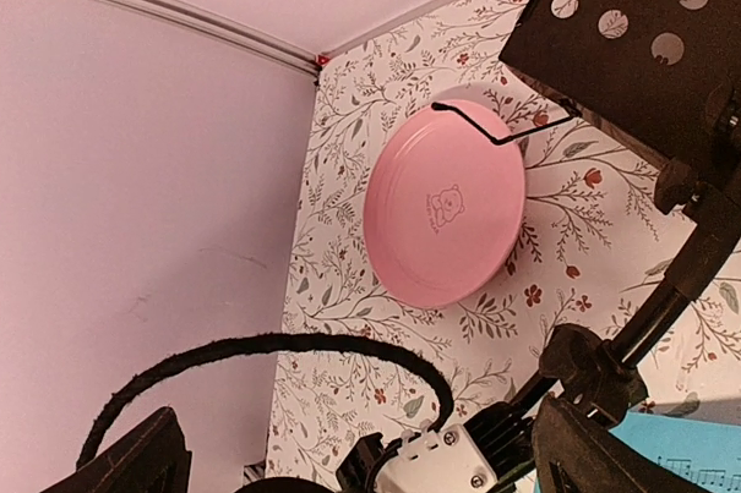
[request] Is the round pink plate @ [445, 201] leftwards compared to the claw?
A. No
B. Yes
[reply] A. No
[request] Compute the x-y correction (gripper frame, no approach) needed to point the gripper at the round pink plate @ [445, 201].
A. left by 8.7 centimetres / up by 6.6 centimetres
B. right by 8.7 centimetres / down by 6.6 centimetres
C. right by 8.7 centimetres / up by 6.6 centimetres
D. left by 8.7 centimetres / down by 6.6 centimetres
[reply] B. right by 8.7 centimetres / down by 6.6 centimetres
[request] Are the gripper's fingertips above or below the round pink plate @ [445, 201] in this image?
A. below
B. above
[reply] A. below
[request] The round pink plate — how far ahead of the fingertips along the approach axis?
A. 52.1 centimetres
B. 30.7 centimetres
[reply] B. 30.7 centimetres
